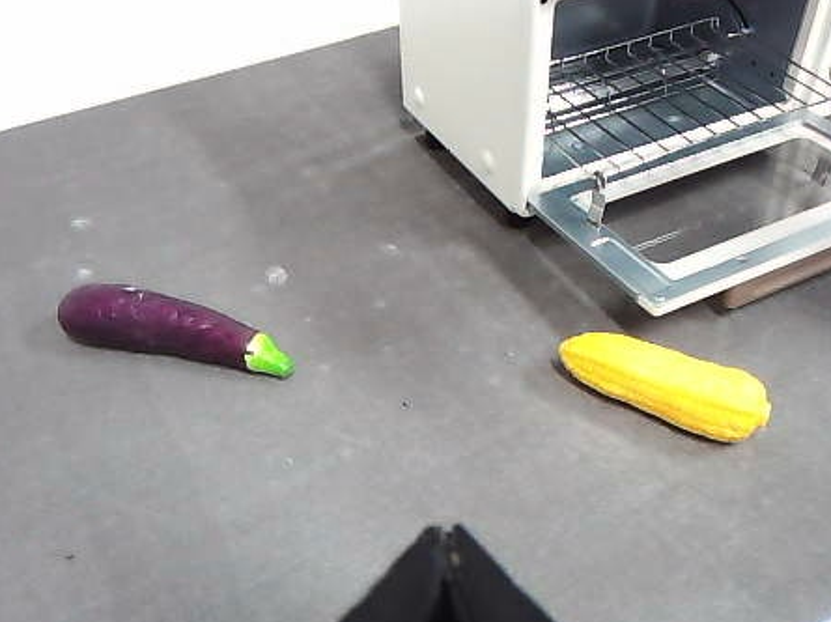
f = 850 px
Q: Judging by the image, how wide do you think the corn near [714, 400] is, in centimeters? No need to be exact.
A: About 4 cm across.
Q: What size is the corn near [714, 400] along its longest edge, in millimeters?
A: Looks like 134 mm.
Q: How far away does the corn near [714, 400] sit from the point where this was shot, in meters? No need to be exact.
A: I'd estimate 0.50 m.
